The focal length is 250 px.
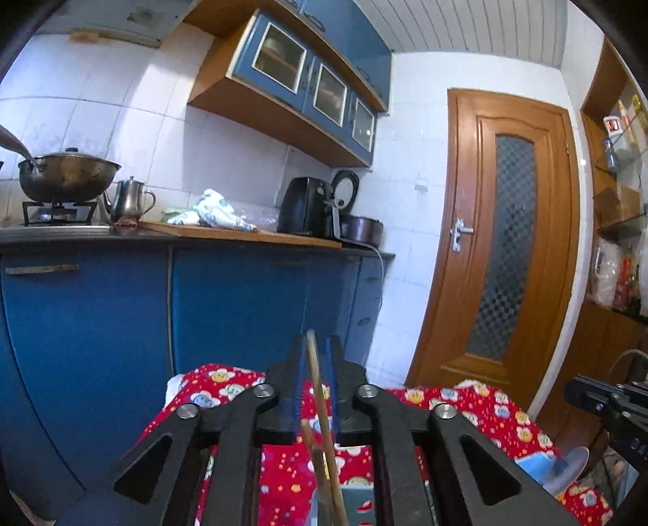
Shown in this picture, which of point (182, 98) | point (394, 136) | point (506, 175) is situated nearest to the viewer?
point (182, 98)

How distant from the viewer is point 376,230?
132.8 cm

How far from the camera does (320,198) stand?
1084 millimetres

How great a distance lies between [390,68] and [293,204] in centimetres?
134.6

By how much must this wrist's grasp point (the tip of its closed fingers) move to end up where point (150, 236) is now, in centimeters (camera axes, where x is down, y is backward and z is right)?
(-10.8, -24.5, -30.4)

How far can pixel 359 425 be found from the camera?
0.211ft

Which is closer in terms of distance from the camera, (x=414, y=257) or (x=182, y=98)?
(x=182, y=98)

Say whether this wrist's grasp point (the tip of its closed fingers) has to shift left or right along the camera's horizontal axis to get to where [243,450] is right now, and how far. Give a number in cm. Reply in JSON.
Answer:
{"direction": "left", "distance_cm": 1.8}

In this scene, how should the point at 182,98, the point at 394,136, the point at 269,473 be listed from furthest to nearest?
1. the point at 394,136
2. the point at 182,98
3. the point at 269,473

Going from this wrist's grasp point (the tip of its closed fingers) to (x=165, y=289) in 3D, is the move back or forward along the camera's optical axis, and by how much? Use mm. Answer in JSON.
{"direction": "forward", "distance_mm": 305}

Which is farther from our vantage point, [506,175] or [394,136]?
[394,136]

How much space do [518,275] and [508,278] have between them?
63 mm

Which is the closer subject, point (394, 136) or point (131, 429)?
point (131, 429)

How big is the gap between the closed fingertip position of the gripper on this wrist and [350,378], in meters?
0.046

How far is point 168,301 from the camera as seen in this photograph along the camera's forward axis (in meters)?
0.447

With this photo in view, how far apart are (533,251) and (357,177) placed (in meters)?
1.133

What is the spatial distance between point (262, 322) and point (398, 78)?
71.09 inches

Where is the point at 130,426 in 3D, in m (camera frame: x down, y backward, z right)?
(0.348, -0.377, -0.436)

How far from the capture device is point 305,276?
817 millimetres

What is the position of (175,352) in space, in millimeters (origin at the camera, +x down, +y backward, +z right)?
(169, -475, -319)

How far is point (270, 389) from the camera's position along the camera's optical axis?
0.248 ft

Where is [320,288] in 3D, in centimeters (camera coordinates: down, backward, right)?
(4.2, -90.2, 0.6)

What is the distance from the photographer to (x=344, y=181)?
55.37 inches

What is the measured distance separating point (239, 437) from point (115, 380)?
524 millimetres

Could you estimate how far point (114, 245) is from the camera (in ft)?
1.079

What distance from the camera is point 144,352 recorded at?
411 mm

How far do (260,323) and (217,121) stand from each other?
888 millimetres
